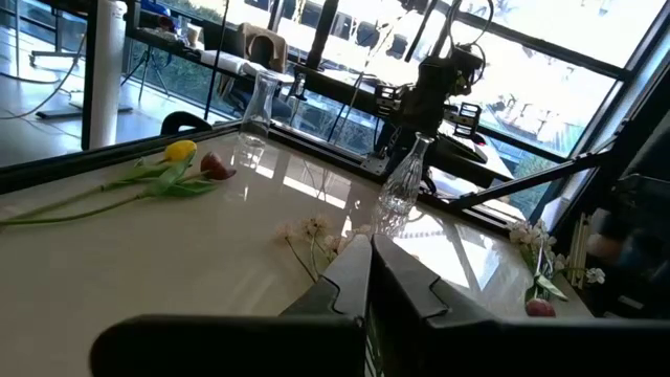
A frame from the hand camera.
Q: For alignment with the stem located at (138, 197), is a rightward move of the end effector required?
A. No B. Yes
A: A
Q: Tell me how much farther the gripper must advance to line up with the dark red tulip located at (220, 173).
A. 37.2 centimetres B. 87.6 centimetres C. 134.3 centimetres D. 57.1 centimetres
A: A
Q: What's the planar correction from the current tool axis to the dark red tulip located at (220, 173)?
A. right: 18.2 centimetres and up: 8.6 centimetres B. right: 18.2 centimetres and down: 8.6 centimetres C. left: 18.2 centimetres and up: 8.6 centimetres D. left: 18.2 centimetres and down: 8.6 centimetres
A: D
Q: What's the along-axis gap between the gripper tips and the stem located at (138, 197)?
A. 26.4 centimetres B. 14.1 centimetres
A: A
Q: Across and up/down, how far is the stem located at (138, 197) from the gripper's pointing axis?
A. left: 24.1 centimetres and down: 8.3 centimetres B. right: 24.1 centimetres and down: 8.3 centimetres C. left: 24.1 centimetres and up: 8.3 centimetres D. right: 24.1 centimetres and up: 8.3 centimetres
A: A
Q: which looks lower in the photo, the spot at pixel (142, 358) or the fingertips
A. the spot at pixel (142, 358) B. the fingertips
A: A
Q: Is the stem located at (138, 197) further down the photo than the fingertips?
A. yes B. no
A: B
